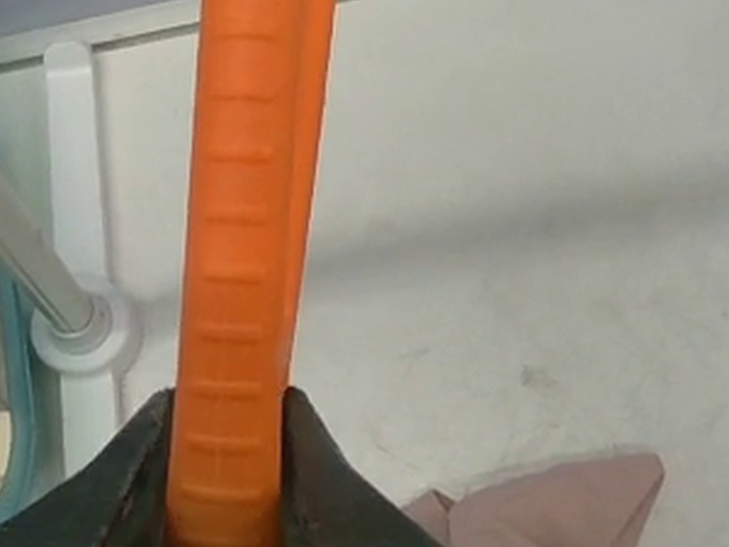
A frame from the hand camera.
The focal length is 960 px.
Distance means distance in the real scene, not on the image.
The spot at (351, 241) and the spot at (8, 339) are 19.8 centimetres apart.
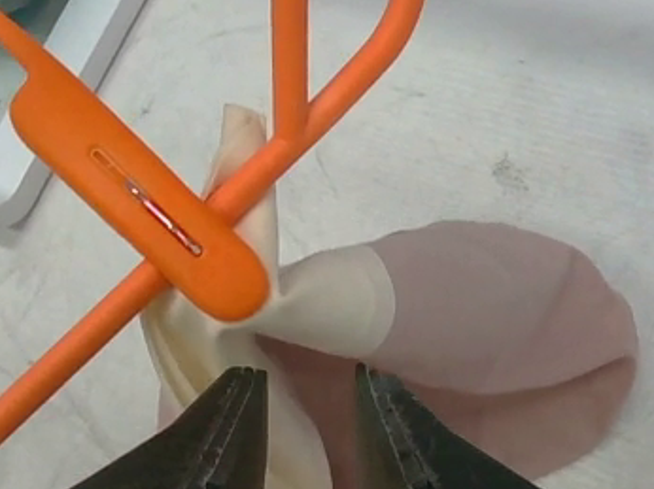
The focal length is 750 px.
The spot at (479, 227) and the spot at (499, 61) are 8.6 centimetres apart.
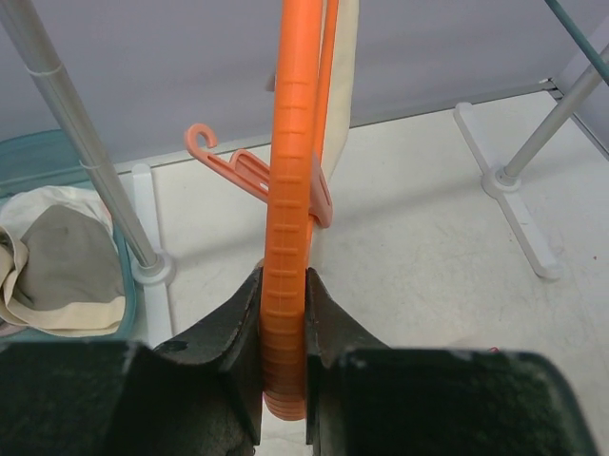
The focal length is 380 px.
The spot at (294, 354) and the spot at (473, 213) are 61.7 centimetres apart.
